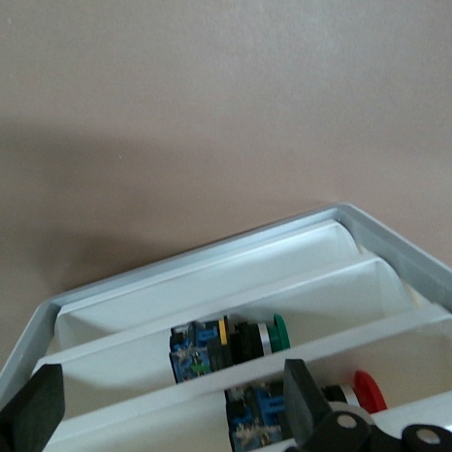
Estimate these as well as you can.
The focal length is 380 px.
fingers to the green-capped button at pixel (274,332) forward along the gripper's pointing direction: 7.7 centimeters
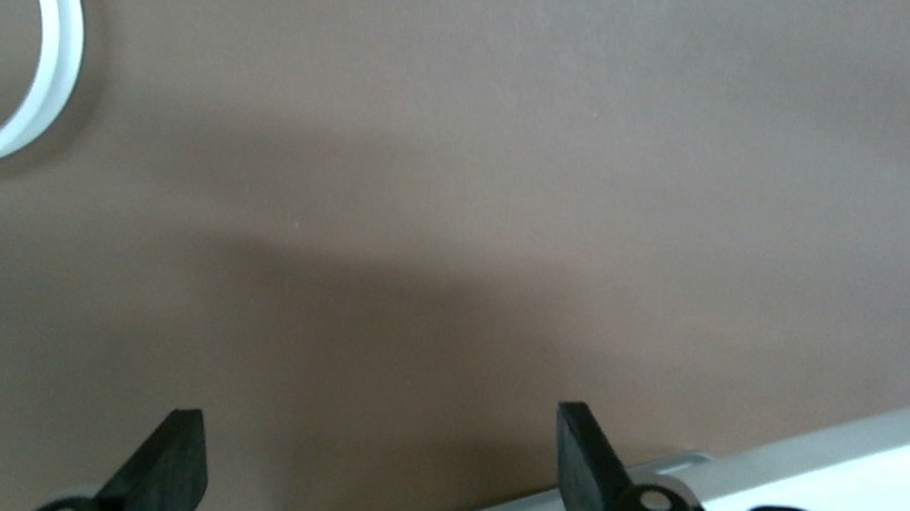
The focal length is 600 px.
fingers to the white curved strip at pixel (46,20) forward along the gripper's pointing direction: 13.4 centimeters
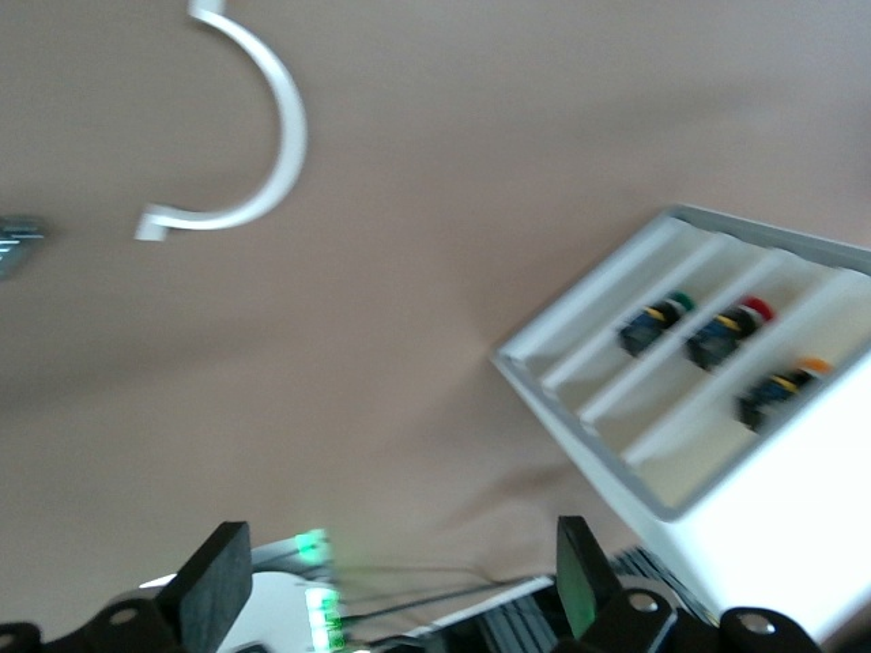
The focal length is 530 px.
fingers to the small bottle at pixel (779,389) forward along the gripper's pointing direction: 26.9 centimeters
